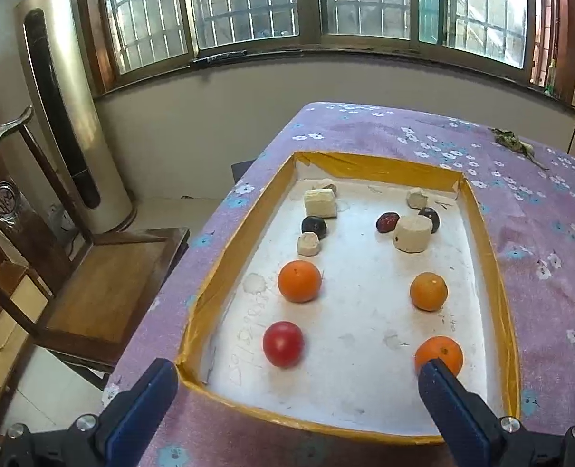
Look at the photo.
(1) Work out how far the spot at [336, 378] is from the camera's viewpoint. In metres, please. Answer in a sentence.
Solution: From where the picture was taken, the spot at [336, 378] is about 0.183 m away.
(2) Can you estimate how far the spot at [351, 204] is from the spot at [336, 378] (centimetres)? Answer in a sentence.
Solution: The real-world distance between the spot at [336, 378] and the spot at [351, 204] is approximately 21.2 cm.
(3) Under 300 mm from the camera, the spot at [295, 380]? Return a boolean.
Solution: true
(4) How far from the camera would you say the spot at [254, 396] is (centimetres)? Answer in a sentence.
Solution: The depth of the spot at [254, 396] is 17.7 cm.
